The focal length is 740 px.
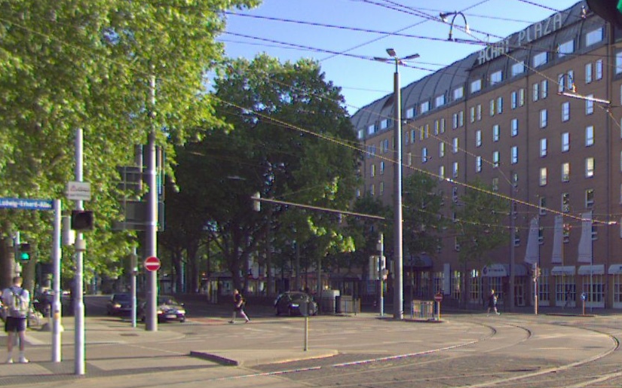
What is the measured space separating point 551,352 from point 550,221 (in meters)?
47.1

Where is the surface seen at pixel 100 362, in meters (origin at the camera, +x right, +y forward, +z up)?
(-4.09, 15.84, -3.28)

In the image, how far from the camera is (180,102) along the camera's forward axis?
1391 inches

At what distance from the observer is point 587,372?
43.0 ft

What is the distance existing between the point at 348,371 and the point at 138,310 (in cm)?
3229

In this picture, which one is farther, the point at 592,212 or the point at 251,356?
the point at 592,212

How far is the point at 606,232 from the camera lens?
200 feet

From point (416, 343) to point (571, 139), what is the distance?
51281 mm

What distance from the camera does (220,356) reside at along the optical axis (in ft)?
55.6

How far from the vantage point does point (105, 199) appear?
3148cm

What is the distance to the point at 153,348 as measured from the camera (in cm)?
1982

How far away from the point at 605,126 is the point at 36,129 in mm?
45815

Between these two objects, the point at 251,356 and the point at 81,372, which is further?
the point at 251,356

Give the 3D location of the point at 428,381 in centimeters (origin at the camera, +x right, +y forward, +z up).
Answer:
(194, 1218, -302)

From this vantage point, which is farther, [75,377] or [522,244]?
[522,244]

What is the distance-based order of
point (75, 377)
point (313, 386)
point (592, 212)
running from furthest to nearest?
point (592, 212)
point (75, 377)
point (313, 386)

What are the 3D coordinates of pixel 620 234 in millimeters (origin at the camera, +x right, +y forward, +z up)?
(26078, 59398, -3084)

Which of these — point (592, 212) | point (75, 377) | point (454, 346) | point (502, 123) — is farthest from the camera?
point (502, 123)

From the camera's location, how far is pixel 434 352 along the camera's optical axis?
17.5m

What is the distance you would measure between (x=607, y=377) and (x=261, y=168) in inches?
2303

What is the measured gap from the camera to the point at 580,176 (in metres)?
64.7

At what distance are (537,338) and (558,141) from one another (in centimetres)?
5096

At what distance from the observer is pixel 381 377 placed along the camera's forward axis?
1317 centimetres
